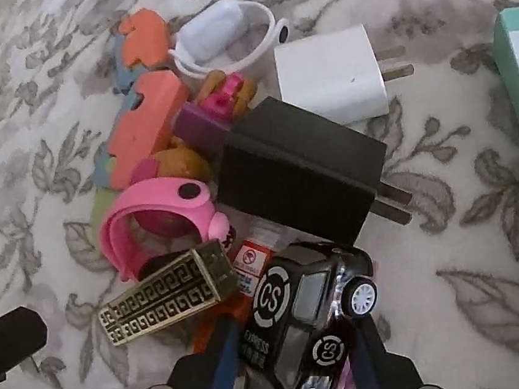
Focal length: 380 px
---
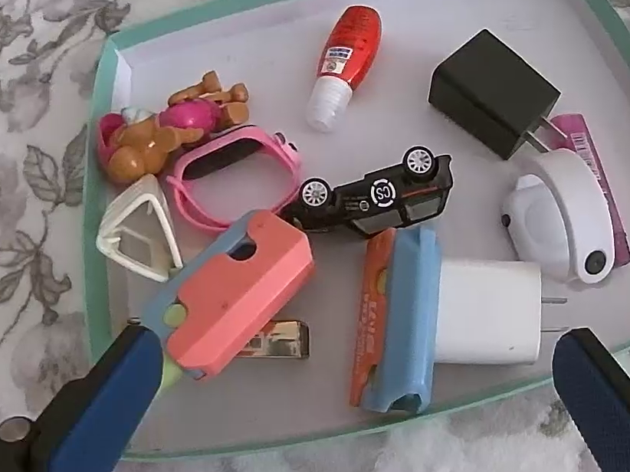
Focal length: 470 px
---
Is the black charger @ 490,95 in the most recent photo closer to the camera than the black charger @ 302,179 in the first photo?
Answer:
No
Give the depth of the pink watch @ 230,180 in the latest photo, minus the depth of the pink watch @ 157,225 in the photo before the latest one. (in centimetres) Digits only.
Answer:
7.4
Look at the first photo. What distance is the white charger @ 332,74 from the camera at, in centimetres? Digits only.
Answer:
14.3
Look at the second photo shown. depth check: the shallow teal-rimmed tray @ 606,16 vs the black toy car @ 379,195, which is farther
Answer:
shallow teal-rimmed tray
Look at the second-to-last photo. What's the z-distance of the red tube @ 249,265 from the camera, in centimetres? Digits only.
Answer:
13.9
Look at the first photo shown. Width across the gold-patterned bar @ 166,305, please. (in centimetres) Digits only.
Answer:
2.1
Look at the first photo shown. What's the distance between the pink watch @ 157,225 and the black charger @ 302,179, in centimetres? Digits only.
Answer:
7.1
